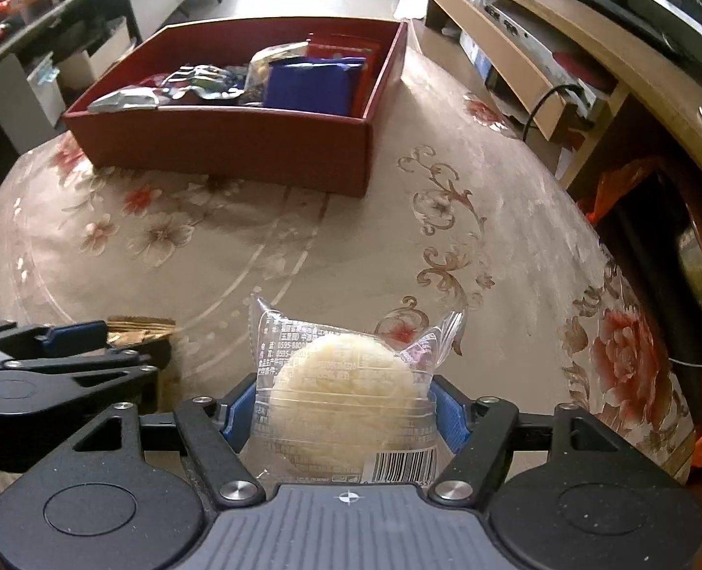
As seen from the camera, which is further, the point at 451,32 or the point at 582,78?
the point at 451,32

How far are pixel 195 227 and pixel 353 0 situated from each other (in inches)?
61.16

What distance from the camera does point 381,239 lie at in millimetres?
242

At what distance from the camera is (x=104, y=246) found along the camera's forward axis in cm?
23.8

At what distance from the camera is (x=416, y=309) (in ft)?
0.719

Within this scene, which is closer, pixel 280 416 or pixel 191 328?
pixel 280 416

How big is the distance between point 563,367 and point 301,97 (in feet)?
0.858

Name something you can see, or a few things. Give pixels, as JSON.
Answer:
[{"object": "clear-wrapped round pastry", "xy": [344, 397]}]

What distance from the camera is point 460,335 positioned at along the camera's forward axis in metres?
0.211

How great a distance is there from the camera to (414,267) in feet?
0.762

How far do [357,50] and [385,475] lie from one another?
0.289 meters

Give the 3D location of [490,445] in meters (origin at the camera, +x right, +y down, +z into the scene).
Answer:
(0.030, 0.034, 0.069)

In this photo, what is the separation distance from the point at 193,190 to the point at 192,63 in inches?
8.47

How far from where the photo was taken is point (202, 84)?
25.2 cm

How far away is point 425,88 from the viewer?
0.328 m

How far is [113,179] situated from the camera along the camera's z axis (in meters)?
0.272

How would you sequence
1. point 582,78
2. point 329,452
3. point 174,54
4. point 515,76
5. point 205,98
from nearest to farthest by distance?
point 329,452
point 205,98
point 582,78
point 174,54
point 515,76

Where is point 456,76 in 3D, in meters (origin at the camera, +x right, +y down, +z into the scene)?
(0.212, -0.421, 0.628)
